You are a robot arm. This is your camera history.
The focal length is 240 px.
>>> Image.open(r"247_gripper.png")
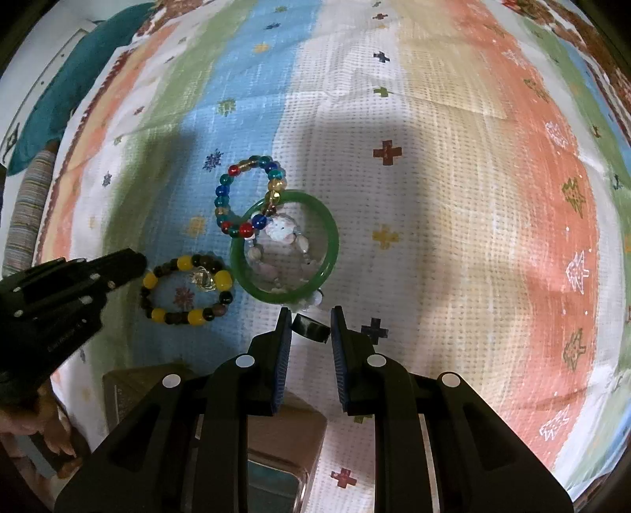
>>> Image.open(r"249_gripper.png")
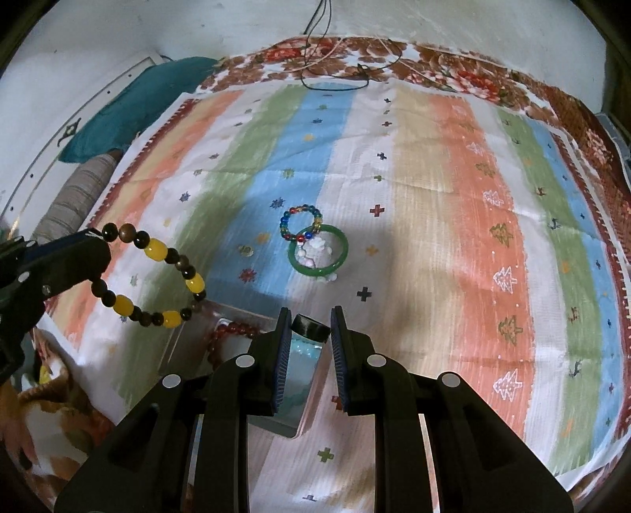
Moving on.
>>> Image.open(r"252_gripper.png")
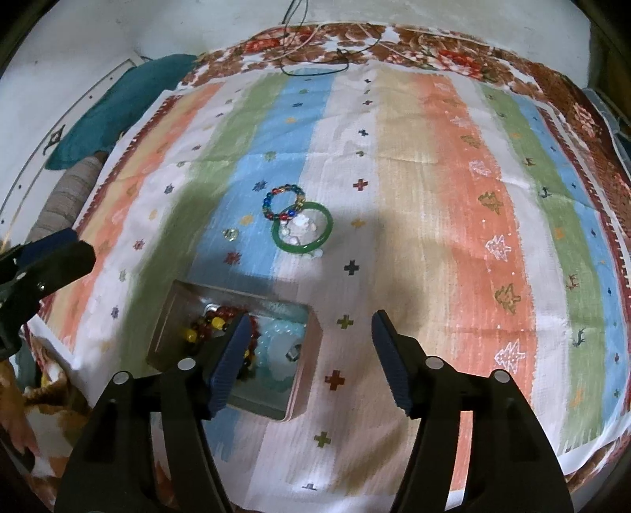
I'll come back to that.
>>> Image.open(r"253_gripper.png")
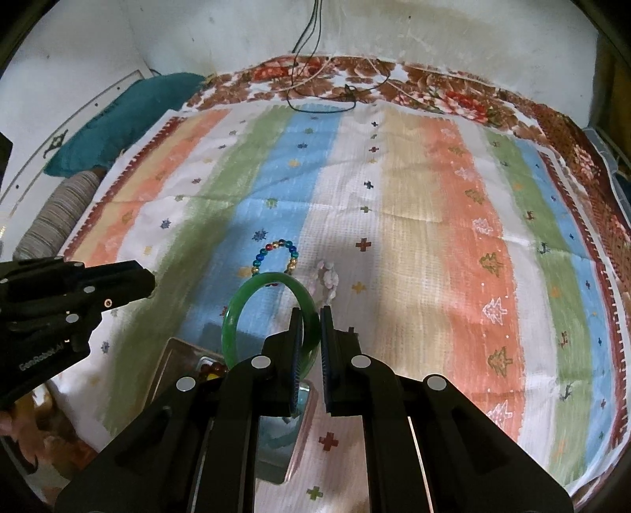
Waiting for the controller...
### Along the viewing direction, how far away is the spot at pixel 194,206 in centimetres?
37.8

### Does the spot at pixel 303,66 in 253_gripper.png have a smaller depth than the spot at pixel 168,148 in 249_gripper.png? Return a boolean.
false

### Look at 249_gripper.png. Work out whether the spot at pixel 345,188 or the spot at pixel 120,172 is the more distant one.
spot at pixel 120,172

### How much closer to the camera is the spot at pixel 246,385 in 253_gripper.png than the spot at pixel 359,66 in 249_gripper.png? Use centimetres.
50.3

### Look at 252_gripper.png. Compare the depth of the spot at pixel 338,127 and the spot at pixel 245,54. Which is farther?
spot at pixel 245,54

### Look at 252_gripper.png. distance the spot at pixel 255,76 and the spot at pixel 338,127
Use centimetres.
41.2

